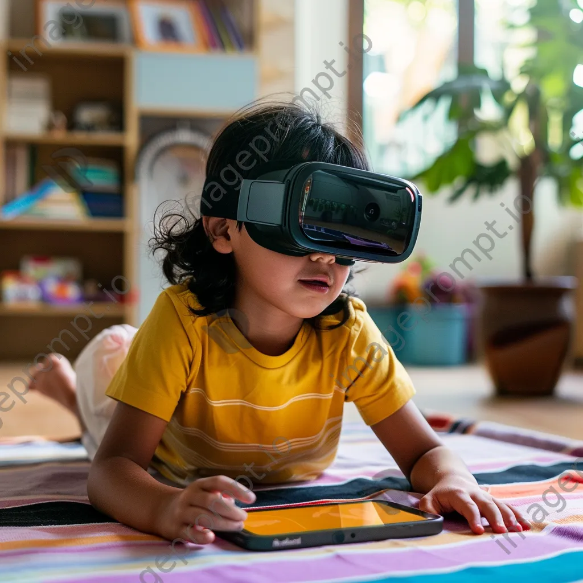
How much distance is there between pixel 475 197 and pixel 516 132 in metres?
0.36

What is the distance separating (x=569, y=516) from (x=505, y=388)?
4.95ft

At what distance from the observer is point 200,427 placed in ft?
2.83

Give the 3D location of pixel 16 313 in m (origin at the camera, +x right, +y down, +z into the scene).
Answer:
(-1.09, 0.09, 2.98)

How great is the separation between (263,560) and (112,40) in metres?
2.70

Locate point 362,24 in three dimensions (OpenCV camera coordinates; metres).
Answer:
(0.31, -1.15, 3.25)

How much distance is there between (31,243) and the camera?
3031mm

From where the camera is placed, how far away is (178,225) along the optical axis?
3.17 feet

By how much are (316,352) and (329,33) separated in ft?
8.37

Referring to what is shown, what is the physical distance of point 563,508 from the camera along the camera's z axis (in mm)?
819

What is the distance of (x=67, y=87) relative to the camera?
9.95 ft

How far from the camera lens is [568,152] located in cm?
222

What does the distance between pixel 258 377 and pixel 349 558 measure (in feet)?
0.83

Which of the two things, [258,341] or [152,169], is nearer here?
[258,341]

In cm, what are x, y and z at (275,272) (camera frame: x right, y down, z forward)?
(-2, -2, 79)

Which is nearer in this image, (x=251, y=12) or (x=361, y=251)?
(x=361, y=251)

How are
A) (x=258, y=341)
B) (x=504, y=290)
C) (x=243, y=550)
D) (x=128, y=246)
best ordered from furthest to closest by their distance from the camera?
(x=128, y=246), (x=504, y=290), (x=258, y=341), (x=243, y=550)

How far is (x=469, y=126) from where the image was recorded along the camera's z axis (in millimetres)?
2330

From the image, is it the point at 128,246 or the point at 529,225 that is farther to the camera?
the point at 128,246

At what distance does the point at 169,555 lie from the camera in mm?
642

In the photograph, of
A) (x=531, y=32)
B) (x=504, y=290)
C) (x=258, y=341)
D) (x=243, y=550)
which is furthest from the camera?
(x=531, y=32)

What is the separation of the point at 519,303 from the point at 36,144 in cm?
193

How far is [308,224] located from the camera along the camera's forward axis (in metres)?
0.73
